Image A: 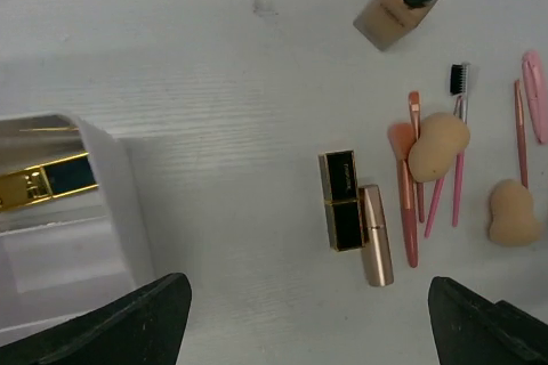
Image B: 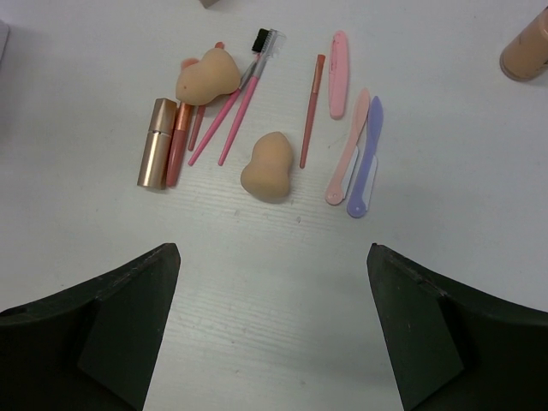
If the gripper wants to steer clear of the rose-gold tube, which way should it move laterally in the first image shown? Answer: Left.
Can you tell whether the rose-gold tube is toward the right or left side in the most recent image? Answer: Left.
